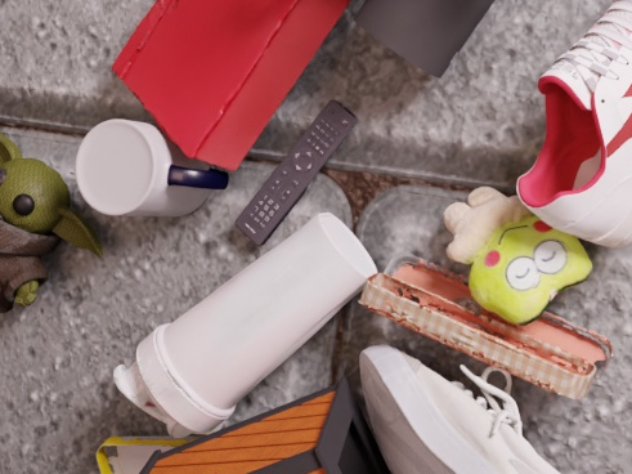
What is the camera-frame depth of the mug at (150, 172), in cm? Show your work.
Edge pixels: (75, 169), (228, 175)
Actual span across the view: about 12.9 cm
Apparent span = sqrt((228 - 75)^2 + (175 - 169)^2) = 153 px
Focal length: about 1180 px
Depth = focal length * actual span / apparent span = 1180 * 12.9 / 153 = 99.5 cm
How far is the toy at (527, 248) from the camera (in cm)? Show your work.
Edge pixels: (451, 204), (540, 315)
Actual span across the view: about 10.7 cm
Apparent span = sqrt((540 - 451)^2 + (315 - 204)^2) = 142 px
Depth = focal length * actual span / apparent span = 1180 * 10.7 / 142 = 88.9 cm
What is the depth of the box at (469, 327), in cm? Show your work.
Edge pixels: (373, 276), (596, 374)
Actual span across the view: about 18.3 cm
Apparent span = sqrt((596 - 373)^2 + (374 - 276)^2) = 244 px
Depth = focal length * actual span / apparent span = 1180 * 18.3 / 244 = 88.5 cm
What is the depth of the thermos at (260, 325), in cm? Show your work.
Edge pixels: (147, 414), (345, 225)
Actual span across the view: about 22.2 cm
Apparent span = sqrt((345 - 147)^2 + (414 - 225)^2) = 274 px
Depth = focal length * actual span / apparent span = 1180 * 22.2 / 274 = 95.6 cm
